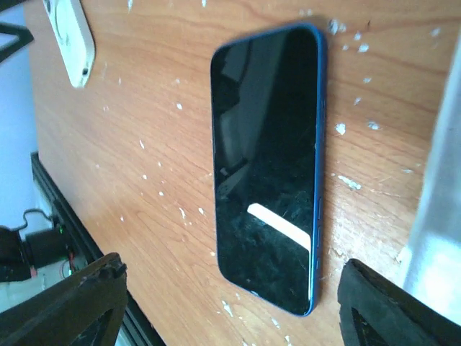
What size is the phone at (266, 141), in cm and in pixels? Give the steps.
Actual size ≈ 14.5 cm
Edge pixels: (262, 297), (269, 31)
Apparent size = √((269 − 262)² + (297 − 31)²) = 266 px
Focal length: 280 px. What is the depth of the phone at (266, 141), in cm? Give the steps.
Depth = focal length × actual size ÷ apparent size = 280 × 14.5 ÷ 266 = 15.3 cm
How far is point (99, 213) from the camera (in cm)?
38.6
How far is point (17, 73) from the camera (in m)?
0.597
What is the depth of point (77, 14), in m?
0.302
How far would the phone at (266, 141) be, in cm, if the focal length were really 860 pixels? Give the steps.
Depth = focal length × actual size ÷ apparent size = 860 × 14.5 ÷ 266 = 46.9 cm
